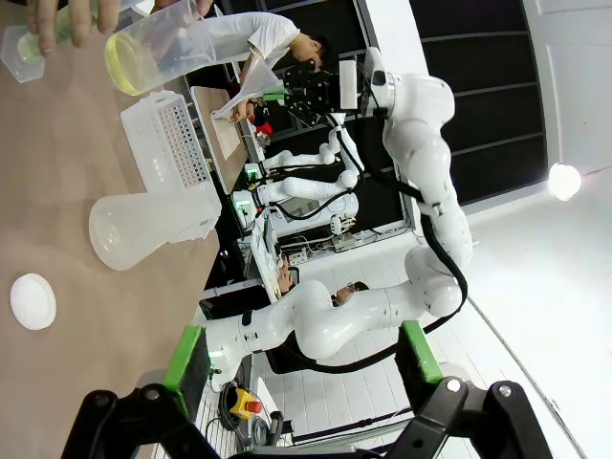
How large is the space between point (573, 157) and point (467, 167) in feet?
6.475

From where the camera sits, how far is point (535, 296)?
3.130 m

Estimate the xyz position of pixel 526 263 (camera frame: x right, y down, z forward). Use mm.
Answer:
(2728, 345, 3642)

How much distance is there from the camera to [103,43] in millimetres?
499

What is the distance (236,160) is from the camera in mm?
2236

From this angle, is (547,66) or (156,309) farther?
(547,66)

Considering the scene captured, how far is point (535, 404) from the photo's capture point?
210.6 cm

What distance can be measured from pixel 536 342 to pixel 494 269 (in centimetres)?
128.7

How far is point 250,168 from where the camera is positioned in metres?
2.557

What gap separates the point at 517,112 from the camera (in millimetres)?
4514

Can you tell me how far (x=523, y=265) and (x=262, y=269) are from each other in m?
3.351

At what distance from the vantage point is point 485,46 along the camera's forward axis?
4.032m

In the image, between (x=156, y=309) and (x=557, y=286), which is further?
(x=557, y=286)

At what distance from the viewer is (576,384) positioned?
2.059m

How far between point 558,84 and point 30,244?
20.131 ft

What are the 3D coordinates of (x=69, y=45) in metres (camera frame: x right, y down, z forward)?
(-0.359, -0.290, 0.381)

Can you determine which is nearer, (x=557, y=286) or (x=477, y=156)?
(x=557, y=286)
